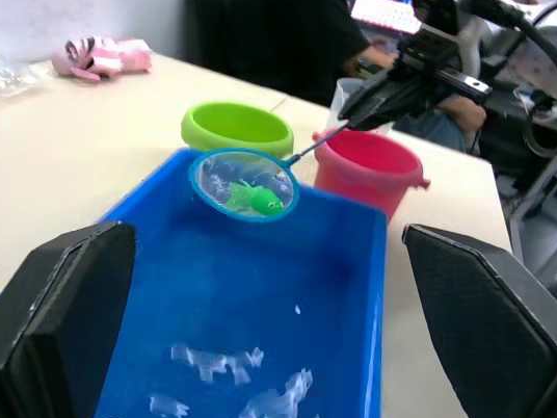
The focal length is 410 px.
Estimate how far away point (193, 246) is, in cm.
36.3
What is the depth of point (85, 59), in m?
0.70
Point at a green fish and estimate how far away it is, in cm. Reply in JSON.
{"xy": [258, 199], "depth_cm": 28.8}
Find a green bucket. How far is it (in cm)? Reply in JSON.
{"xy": [256, 125], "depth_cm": 51.2}
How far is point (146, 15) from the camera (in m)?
0.94
